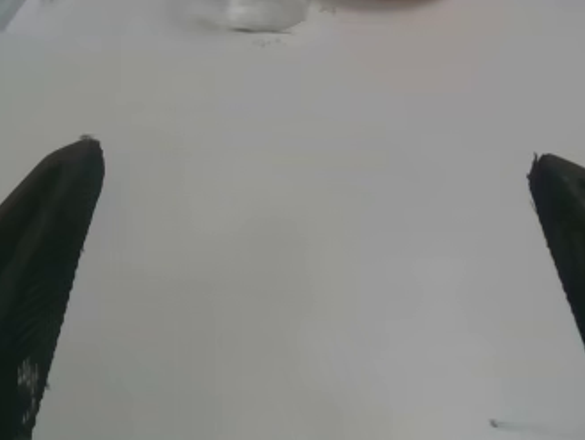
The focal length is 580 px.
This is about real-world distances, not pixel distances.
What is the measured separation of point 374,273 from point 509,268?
0.221 feet

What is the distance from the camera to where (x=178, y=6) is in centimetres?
46.8

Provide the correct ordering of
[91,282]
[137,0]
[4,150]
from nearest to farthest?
[91,282]
[4,150]
[137,0]

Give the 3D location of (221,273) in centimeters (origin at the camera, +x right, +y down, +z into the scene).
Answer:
(-3.4, 2.5, 27.7)

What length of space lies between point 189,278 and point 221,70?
0.606 ft

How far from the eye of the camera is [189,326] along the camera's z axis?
256 millimetres

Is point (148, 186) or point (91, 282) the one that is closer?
point (91, 282)

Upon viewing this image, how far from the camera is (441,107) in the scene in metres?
0.382

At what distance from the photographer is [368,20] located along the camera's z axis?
0.462 m

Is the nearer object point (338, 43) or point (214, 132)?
point (214, 132)

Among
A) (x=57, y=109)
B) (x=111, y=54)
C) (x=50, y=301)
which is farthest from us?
(x=111, y=54)

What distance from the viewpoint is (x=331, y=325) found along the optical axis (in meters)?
0.261

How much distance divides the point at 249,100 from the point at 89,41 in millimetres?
144

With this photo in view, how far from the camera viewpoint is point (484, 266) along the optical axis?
0.289 metres

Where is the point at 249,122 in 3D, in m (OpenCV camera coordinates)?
(-0.027, -0.062, 0.362)

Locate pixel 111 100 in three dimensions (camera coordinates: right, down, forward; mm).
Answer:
(-119, -78, 371)

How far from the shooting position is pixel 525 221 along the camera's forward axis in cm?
31.3

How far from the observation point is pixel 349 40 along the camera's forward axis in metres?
0.440

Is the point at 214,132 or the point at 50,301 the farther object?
the point at 214,132

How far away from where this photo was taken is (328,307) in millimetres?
268

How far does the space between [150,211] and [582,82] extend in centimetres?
31.5

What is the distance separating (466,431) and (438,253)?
90mm

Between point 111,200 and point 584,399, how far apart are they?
0.241 meters
